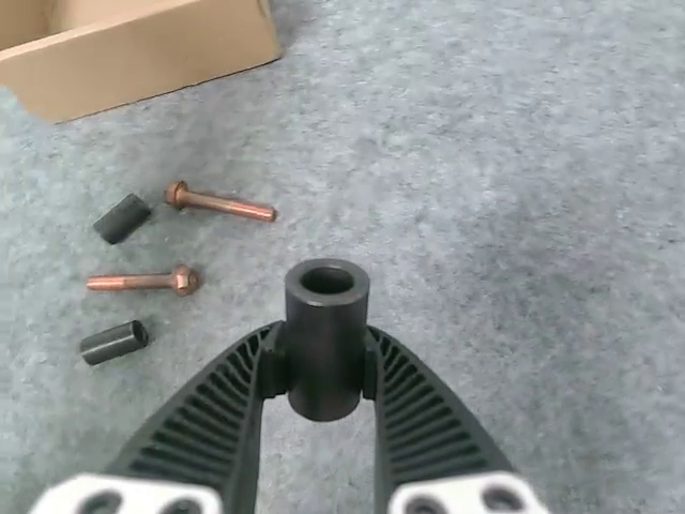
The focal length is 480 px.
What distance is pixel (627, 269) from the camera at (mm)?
281 millimetres.
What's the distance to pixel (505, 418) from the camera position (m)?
0.262 metres.
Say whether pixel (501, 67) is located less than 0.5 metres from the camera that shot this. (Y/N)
Y.
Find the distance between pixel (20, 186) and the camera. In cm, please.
35.6 centimetres.
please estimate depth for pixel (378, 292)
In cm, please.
29.4 centimetres.
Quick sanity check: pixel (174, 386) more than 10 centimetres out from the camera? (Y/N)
Y.
